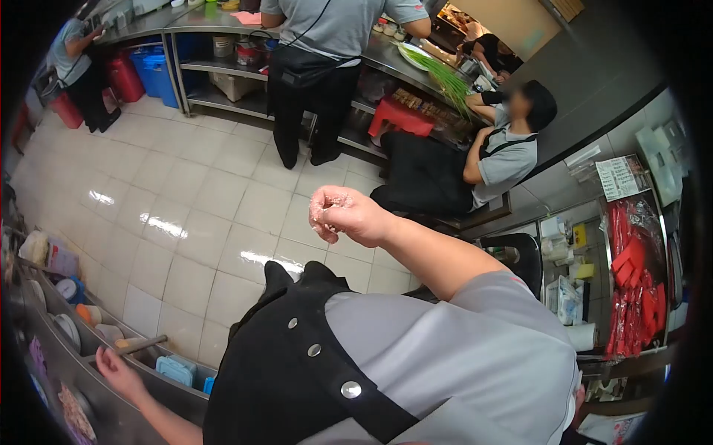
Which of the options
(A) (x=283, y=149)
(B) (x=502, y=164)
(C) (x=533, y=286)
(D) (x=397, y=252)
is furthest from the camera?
(A) (x=283, y=149)

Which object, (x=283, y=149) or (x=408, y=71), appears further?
(x=283, y=149)

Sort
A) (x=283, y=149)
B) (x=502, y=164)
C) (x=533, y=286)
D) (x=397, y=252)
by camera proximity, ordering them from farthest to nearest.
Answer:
(x=283, y=149), (x=533, y=286), (x=502, y=164), (x=397, y=252)

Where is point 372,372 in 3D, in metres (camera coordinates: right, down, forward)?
(0.019, 0.111, 0.149)

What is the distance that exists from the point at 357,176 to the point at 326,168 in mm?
223

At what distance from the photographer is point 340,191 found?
32.1cm

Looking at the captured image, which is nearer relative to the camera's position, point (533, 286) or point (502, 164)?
point (502, 164)

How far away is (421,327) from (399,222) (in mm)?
178

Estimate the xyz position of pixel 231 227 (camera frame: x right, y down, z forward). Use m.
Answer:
(-0.677, -0.003, 1.206)

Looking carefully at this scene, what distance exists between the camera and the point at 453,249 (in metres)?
0.32

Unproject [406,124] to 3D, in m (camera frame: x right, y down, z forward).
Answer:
(0.336, -0.594, 1.186)

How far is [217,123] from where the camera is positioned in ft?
4.42

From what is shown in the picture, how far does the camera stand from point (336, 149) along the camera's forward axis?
1.41 m

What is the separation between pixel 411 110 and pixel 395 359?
1249 mm

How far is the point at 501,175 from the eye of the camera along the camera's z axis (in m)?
0.77

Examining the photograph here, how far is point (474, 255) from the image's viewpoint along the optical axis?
32.0 centimetres

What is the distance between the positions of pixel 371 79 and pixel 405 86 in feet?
0.60

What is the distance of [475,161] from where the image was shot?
0.87 meters

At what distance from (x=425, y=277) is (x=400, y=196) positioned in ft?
2.71

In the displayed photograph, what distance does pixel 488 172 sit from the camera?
79.9 centimetres

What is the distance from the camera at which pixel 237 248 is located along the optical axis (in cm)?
117.1

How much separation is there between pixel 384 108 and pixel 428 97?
0.843 ft

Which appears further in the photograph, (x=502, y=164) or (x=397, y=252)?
(x=502, y=164)
